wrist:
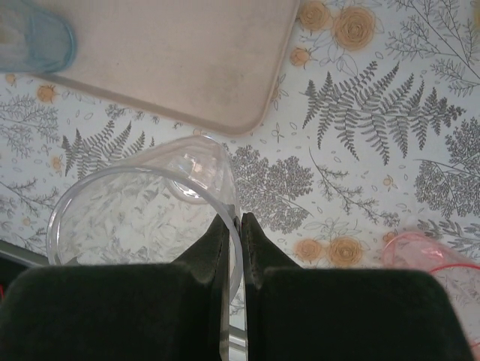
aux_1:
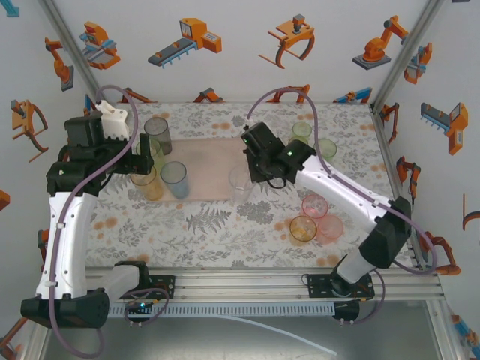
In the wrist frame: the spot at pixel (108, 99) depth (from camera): 32.8 cm.
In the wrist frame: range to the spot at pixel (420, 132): 30.1 cm.
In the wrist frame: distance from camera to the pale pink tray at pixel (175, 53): 30.7 cm.
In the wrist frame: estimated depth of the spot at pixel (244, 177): 33.3 cm.
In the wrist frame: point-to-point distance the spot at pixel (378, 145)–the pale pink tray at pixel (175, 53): 23.3 cm.
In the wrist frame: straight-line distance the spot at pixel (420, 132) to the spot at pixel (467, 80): 6.3 cm.
